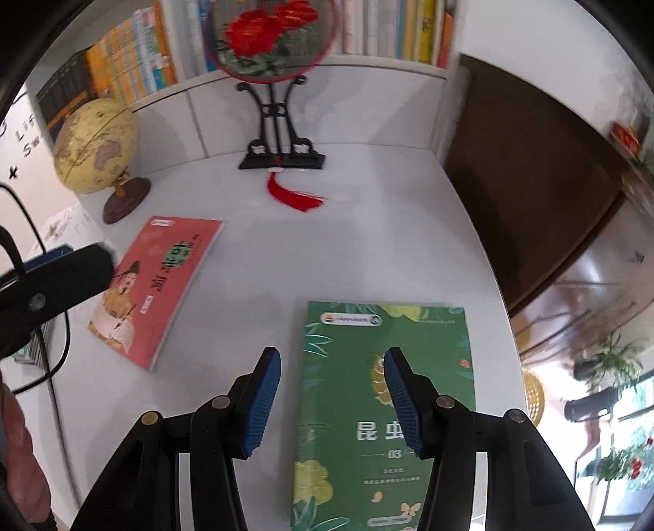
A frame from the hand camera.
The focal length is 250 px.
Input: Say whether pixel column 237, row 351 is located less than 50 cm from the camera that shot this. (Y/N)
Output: Y
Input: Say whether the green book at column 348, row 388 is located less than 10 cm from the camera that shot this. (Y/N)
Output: N
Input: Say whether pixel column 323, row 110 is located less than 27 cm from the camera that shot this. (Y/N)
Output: N
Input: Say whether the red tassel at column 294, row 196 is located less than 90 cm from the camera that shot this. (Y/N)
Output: Y
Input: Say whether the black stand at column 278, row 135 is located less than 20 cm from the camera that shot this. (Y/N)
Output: N
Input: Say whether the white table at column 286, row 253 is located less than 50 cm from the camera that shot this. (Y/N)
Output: Y
